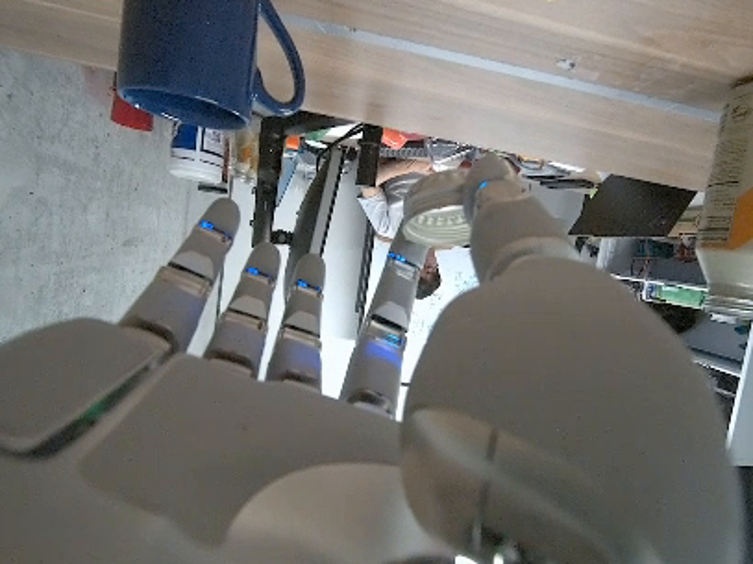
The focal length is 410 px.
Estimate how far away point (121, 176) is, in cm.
96.4
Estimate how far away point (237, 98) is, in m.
0.265
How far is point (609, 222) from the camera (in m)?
0.946
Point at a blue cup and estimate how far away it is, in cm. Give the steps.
Position in the image: (193, 37)
Opposite edges: (119, 38), (291, 38)
Apparent span = 291 - 119 = 172 px
True span: about 11.0 cm
Depth = focal length * true span / apparent span = 410 * 11.0 / 172 = 26.2 cm
